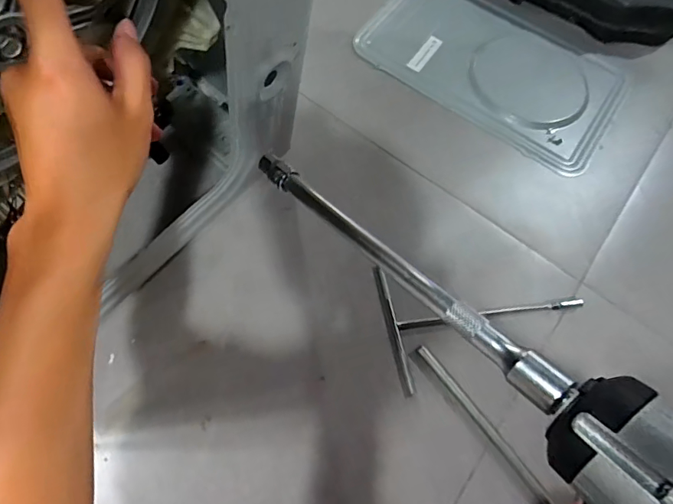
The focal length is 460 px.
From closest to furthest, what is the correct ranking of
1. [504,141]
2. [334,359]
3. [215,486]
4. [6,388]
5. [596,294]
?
[6,388], [215,486], [334,359], [596,294], [504,141]

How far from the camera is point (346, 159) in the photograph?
2.385 feet

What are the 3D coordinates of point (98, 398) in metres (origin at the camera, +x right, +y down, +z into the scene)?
(-0.313, 0.191, 0.577)

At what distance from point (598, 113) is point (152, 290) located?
2.594ft

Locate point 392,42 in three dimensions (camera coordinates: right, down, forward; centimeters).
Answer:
(9.7, -38.9, 86.2)

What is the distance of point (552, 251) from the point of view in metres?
0.770

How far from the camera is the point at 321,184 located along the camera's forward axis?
0.721 m

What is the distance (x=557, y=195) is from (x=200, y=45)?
61.5cm

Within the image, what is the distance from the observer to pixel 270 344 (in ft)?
2.107

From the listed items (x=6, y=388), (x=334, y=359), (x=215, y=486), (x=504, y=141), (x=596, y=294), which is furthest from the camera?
(x=504, y=141)

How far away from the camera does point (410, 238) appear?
745 mm

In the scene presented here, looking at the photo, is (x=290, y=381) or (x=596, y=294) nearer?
(x=290, y=381)

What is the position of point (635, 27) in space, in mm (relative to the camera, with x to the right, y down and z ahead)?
(552, -429, 950)

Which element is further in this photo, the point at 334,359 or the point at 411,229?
the point at 411,229

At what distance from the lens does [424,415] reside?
0.643 meters

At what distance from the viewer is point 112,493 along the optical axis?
0.544m

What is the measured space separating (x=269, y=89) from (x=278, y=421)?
41.4cm

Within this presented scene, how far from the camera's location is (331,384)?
2.089 ft

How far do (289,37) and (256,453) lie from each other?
491 mm

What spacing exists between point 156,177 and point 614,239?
0.718 metres

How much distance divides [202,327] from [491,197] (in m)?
0.503

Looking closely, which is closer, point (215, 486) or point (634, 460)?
point (634, 460)

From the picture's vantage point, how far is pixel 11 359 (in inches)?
7.80
